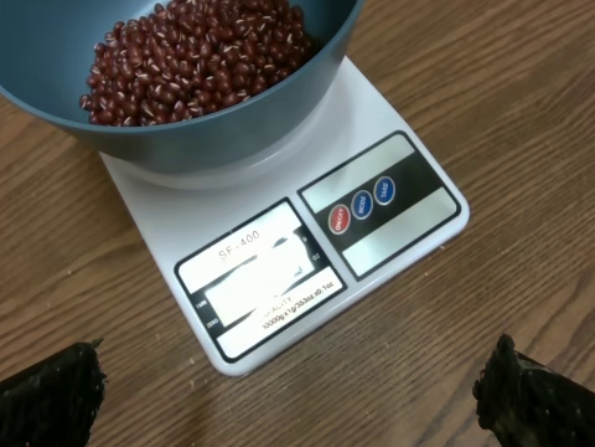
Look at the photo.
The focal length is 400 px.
Looking at the display at column 257, row 278, how wide is it in cm? Digits only.

6.8

Between the scale at column 279, row 234 and the bowl at column 31, row 39, what's the distance in cm? Digits only.

14.9

